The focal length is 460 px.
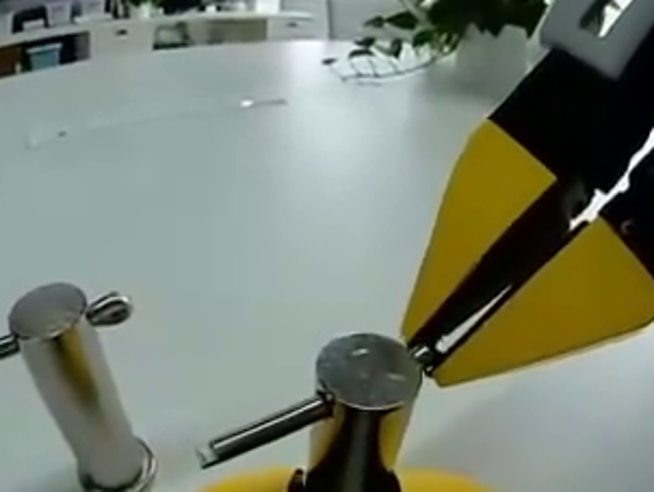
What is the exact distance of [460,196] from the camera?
0.09m

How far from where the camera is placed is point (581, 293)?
7.1cm

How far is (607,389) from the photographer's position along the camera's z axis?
0.530 ft

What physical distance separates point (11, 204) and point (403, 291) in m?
0.26

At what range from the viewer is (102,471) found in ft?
0.34

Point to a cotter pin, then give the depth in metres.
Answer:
(263,432), 0.072 metres

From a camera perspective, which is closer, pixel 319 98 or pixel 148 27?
pixel 319 98

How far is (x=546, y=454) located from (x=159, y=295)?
6.71 inches

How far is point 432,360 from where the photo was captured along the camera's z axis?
0.300ft

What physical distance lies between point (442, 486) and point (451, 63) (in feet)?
2.79

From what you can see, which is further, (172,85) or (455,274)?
(172,85)

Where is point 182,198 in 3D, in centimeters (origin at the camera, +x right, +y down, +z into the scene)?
(-9.1, -3.1, 27.9)

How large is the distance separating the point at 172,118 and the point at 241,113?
0.237 feet

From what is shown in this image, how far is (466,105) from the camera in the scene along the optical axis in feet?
2.01

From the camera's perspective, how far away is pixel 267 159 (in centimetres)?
34.7

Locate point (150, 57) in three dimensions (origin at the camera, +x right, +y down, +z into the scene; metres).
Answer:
(-0.361, -0.389, 0.838)

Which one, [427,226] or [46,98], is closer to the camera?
[427,226]

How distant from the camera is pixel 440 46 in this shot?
693 millimetres
